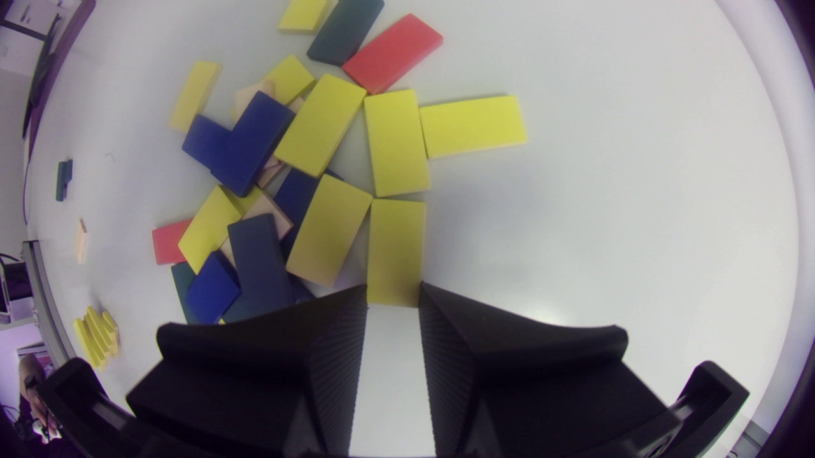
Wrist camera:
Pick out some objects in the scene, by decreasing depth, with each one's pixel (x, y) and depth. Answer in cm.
- red rectangular block: [166, 239]; 12.3 cm
- dark blue rectangular block: [183, 275]; 12.2 cm
- dark blue rectangular block: [205, 140]; 11.9 cm
- dark blue rectangular block: [295, 193]; 11.4 cm
- dark blue rectangular block: [342, 34]; 11.2 cm
- red rectangular block: [381, 63]; 11.0 cm
- dark blue rectangular block: [216, 287]; 10.9 cm
- dark blue rectangular block: [250, 144]; 10.6 cm
- dark blue rectangular block: [262, 274]; 10.5 cm

